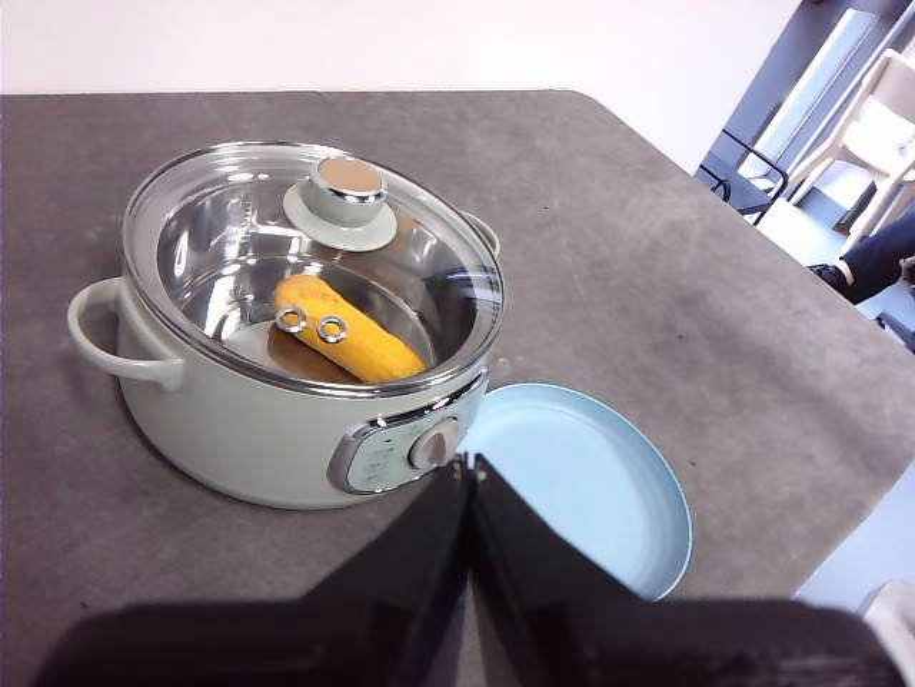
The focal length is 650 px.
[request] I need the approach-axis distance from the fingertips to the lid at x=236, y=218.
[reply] 34.6 centimetres
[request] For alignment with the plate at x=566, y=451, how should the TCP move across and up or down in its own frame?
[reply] right by 8.4 centimetres, down by 20.7 centimetres
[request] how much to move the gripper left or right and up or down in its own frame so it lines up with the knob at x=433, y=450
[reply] left by 2.1 centimetres, down by 13.2 centimetres
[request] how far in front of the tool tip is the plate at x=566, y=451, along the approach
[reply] 37.1 centimetres
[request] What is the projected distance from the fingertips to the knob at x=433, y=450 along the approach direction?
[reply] 24.1 centimetres
